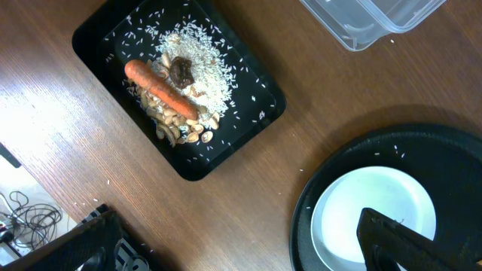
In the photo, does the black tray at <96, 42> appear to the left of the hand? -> Yes.
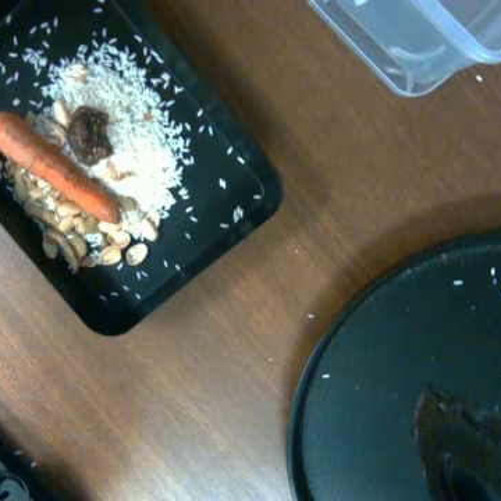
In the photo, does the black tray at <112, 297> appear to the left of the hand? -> Yes.
